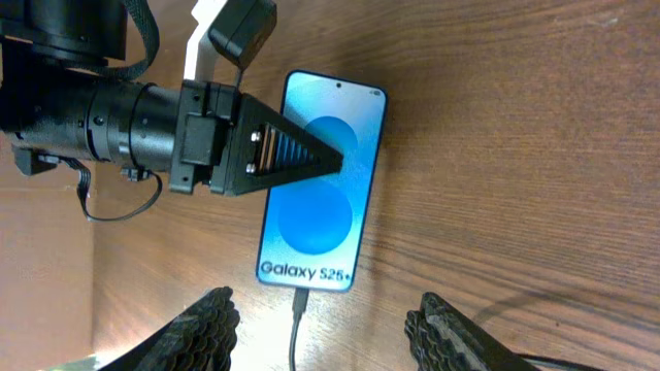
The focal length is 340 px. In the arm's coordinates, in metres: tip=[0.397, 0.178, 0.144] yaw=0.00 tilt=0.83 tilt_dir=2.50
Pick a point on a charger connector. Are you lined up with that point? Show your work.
Charger connector: pixel (299, 302)
Where the gripper would land if lowered straight down: (488, 246)
Gap right in the picture ≈ -0.125 m
Gap up in the picture ≈ -0.052 m
Picture right, in the arm's axes = (cos(yaw), sin(yaw)) = (cos(0.00), sin(0.00)) = (1.000, 0.000)
Picture up, in the arm's axes = (-sin(yaw), cos(yaw)) = (0.000, 1.000)
Move = gap right · picture right + gap up · picture up = -0.125 · (1.000, 0.000) + (-0.052) · (0.000, 1.000) = (-0.125, -0.052) m
New position = tip + move = (0.397, 0.178) + (-0.125, -0.052) = (0.272, 0.126) m
Distance to move = √((-0.125)² + (-0.052)²) = 0.135 m
Lined up (within 0.02 m)? 0.135 ≥ 0.02, so no
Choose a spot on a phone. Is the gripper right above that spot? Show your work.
Phone: pixel (322, 191)
Where the gripper would land if lowered straight down: (488, 246)
Gap right in the picture ≈ -0.099 m
Gap up in the picture ≈ 0.034 m
Picture right, in the arm's axes = (cos(yaw), sin(yaw)) = (cos(0.00), sin(0.00)) = (1.000, 0.000)
Picture up, in the arm's axes = (-sin(yaw), cos(yaw)) = (0.000, 1.000)
Move = gap right · picture right + gap up · picture up = -0.099 · (1.000, 0.000) + 0.034 · (0.000, 1.000) = (-0.099, 0.034) m
New position = tip + move = (0.397, 0.178) + (-0.099, 0.034) = (0.298, 0.212) m
Distance to move = √((-0.099)² + 0.034²) = 0.105 m
Lined up (within 0.02 m)? 0.105 ≥ 0.02, so no
